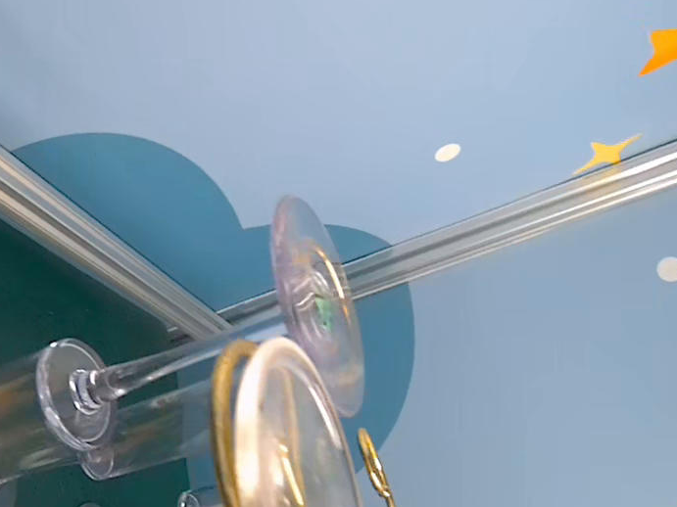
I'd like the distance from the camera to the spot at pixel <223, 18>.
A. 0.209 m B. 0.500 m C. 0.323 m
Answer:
B. 0.500 m
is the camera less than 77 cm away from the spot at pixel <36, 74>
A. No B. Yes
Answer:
B. Yes
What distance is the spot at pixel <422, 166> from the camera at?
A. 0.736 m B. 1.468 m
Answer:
A. 0.736 m
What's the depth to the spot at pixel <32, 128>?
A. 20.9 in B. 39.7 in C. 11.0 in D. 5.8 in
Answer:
A. 20.9 in
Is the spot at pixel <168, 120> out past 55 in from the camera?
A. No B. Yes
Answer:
A. No
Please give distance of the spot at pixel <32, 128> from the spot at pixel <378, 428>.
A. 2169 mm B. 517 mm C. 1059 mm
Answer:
B. 517 mm
